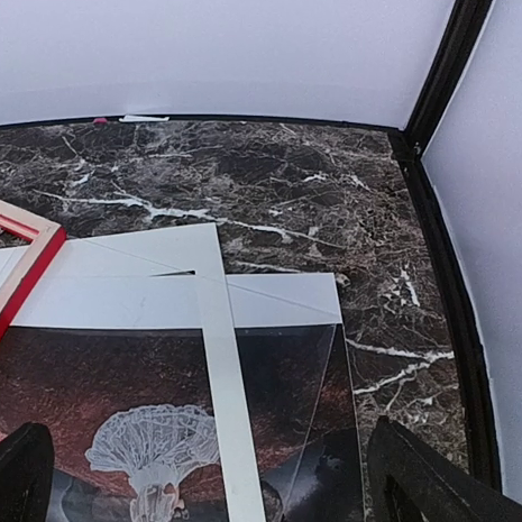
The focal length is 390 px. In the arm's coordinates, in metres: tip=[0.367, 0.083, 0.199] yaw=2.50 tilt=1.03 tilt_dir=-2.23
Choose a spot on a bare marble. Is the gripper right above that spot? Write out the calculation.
Bare marble: pixel (300, 197)
Where the gripper would land: (206, 467)
Gap right in the image ≈ 0.097 m
Gap up in the image ≈ 0.252 m
Image right, in the arm's axes = (cos(yaw), sin(yaw)) = (cos(2.50), sin(2.50)) = (-0.801, 0.598)
Image up, in the arm's axes = (-sin(yaw), cos(yaw)) = (-0.598, -0.801)
Move = gap right × image right + gap up × image up = 0.097 × (-0.801, 0.598) + 0.252 × (-0.598, -0.801) = (-0.228, -0.144) m
Target = tip + move = (0.367, 0.083) + (-0.228, -0.144) = (0.139, -0.061) m
Distance to move = √((-0.228)² + (-0.144)²) = 0.270 m
Lined up (within 0.02 m)? 0.270 ≥ 0.02, so no
